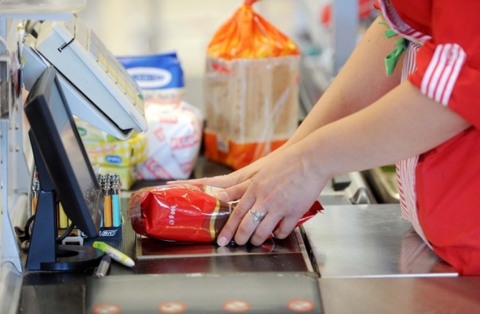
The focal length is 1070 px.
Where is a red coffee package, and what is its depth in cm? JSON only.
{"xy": [185, 212], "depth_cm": 148.5}
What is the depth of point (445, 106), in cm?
127.2
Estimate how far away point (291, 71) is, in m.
2.193
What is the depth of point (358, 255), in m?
1.477
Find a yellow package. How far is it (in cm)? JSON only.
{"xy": [118, 151], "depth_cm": 197.4}
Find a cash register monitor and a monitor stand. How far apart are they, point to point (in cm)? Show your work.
Cash register monitor: pixel (59, 179), depth: about 128.0 cm
Monitor stand: pixel (49, 231), depth: about 141.4 cm
Gap in the image plane: about 8.0 cm
Depth gap = 141.4 - 128.0 = 13.4 cm
Straight-line distance = sqrt(gap in the image plane^2 + depth gap^2) = sqrt(8.0^2 + 13.4^2) = 15.6 cm
